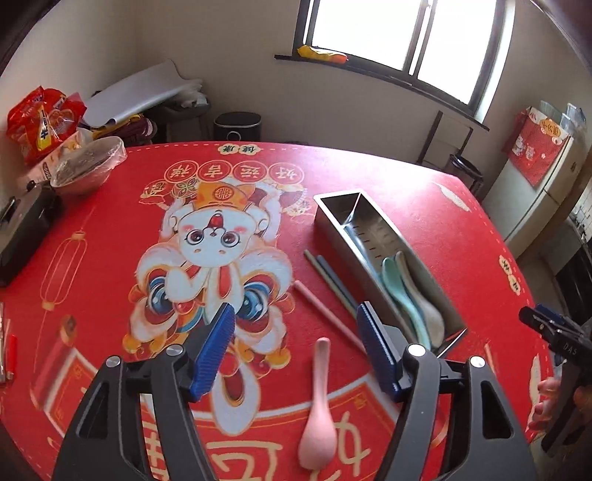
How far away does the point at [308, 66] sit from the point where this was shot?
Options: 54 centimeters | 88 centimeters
88 centimeters

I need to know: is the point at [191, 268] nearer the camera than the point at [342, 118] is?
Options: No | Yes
Yes

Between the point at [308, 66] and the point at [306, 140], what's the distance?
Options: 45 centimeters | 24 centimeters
45 centimeters

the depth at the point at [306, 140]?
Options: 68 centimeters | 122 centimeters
122 centimeters

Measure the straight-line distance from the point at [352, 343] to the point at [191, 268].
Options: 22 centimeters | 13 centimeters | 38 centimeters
22 centimeters

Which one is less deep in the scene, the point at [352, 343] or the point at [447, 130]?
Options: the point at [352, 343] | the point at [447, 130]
the point at [352, 343]

